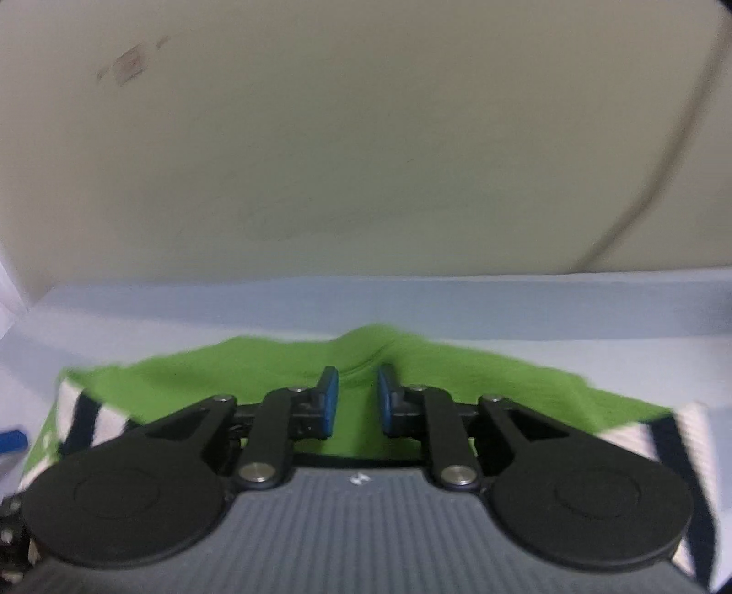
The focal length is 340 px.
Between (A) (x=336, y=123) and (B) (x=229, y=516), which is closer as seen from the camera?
(B) (x=229, y=516)

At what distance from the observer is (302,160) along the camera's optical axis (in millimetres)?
229

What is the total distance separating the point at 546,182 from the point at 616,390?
14.6cm

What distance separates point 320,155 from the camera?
0.737 feet

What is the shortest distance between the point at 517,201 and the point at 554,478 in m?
0.212

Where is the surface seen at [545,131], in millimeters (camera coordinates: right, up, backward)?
(123, 113, -181)

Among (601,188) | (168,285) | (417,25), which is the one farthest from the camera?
(168,285)

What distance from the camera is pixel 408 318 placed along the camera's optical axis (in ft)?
0.724

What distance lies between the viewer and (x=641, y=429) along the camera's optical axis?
114mm

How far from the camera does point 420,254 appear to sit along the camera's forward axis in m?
0.262

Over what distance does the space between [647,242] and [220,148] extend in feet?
1.162

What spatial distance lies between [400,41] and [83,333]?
16.32 inches

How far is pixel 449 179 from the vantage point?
0.220 meters

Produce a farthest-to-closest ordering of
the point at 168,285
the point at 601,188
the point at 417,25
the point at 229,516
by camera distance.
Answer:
the point at 168,285
the point at 601,188
the point at 417,25
the point at 229,516

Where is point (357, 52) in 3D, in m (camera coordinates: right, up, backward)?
(-0.001, 0.157, -0.173)

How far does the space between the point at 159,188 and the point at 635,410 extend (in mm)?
376

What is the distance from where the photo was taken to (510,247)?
242mm

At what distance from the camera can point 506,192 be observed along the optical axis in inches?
8.49

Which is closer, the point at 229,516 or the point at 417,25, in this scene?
the point at 229,516

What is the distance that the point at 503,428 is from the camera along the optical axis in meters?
0.073

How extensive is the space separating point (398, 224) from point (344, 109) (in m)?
0.093

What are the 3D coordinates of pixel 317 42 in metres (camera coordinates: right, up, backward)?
(-0.027, 0.166, -0.171)

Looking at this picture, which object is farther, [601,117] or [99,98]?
[99,98]
